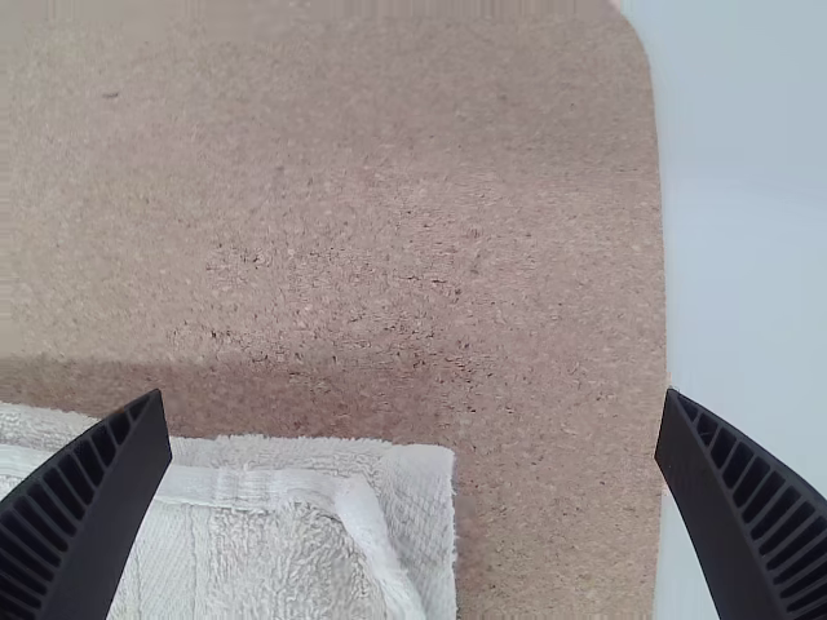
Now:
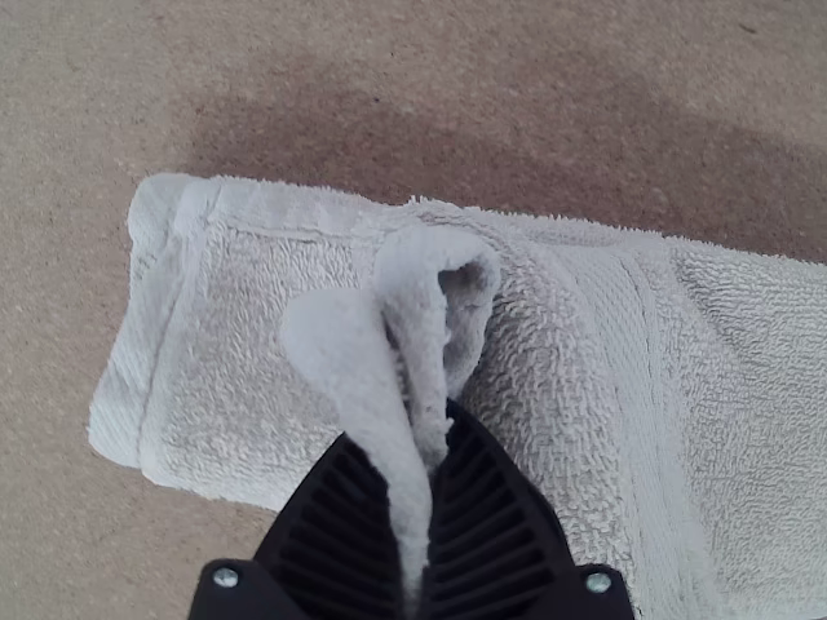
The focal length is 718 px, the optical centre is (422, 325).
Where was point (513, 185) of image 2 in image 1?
out of view
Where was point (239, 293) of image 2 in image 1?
out of view
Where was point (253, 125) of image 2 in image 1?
out of view
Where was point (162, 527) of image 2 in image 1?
out of view
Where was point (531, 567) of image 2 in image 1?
out of view
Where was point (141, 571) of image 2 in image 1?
out of view
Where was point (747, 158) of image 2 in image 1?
[96, 219]
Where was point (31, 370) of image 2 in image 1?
out of view
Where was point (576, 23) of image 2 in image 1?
out of view
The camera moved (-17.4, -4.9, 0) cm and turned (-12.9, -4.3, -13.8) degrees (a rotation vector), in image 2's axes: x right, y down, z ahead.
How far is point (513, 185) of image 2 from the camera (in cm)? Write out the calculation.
In image 1: out of view, so can't triangulate
Depth ~ 19.9 cm
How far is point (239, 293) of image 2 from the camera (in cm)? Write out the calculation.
In image 1: out of view, so can't triangulate
Depth ~ 16.1 cm
